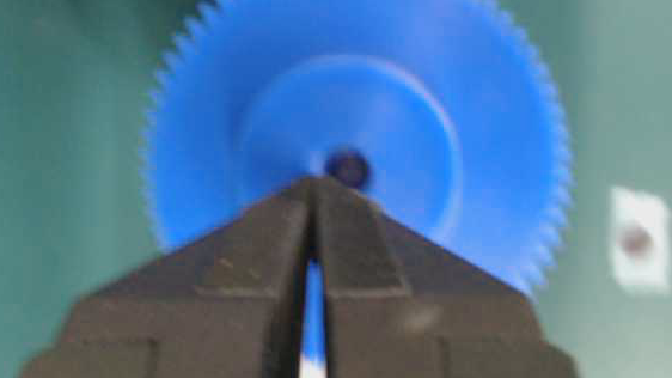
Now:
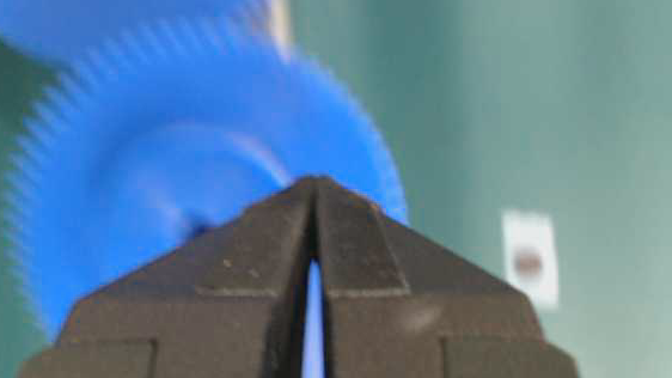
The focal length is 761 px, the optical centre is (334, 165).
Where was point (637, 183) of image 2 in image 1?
out of view
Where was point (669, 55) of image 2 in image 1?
out of view
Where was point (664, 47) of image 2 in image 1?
out of view
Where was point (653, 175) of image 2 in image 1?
out of view
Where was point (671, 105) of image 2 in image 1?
out of view
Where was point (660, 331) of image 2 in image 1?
out of view
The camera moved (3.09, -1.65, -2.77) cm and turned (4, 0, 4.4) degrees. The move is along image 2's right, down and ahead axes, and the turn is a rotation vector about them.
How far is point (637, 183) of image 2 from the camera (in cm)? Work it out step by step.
In image 1: out of view, so can't triangulate
Depth ≈ 30.6 cm
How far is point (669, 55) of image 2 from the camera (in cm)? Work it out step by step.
In image 1: out of view, so can't triangulate
Depth ≈ 30.7 cm
